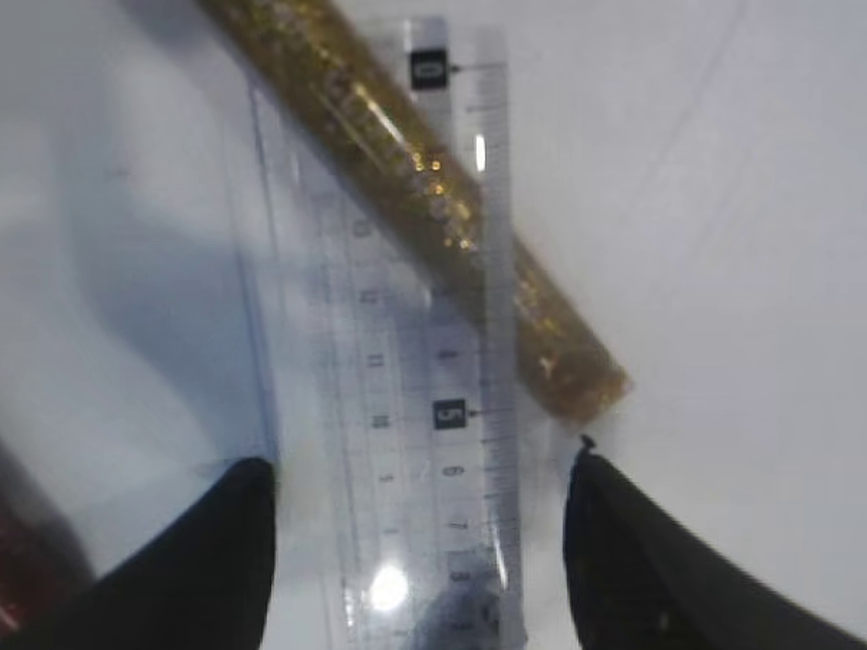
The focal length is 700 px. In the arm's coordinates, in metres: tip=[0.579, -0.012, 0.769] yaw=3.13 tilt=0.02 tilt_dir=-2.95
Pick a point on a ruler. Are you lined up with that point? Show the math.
Ruler: pixel (415, 426)
Spot straight below the gripper: (421, 497)
Gap right in the image ≈ -0.001 m
Gap up in the image ≈ 0.014 m
Image right, in the arm's axes = (cos(yaw), sin(yaw)) = (cos(3.13), sin(3.13)) = (-1.000, 0.012)
Image up, in the arm's axes = (-sin(yaw), cos(yaw)) = (-0.012, -1.000)
Move = gap right * image right + gap up * image up = -0.001 * (-1.000, 0.012) + 0.014 * (-0.012, -1.000) = (0.001, -0.014) m
Goal = tip + move = (0.579, -0.012) + (0.001, -0.014) = (0.580, -0.026) m
Distance to move = sqrt(0.001^2 + (-0.014)^2) = 0.014 m
Lined up (within 0.02 m)? 0.014 < 0.02, so yes
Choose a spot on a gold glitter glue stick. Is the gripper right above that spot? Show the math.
Gold glitter glue stick: pixel (319, 68)
Spot straight below the gripper: (421, 497)
Gap right in the image ≈ -0.015 m
Gap up in the image ≈ 0.070 m
Image right, in the arm's axes = (cos(yaw), sin(yaw)) = (cos(3.13), sin(3.13)) = (-1.000, 0.012)
Image up, in the arm's axes = (-sin(yaw), cos(yaw)) = (-0.012, -1.000)
Move = gap right * image right + gap up * image up = -0.015 * (-1.000, 0.012) + 0.070 * (-0.012, -1.000) = (0.014, -0.070) m
Goal = tip + move = (0.579, -0.012) + (0.014, -0.070) = (0.593, -0.082) m
Distance to move = sqrt(0.014^2 + (-0.070)^2) = 0.071 m
Lined up (within 0.02 m)? 0.071 >= 0.02, so no
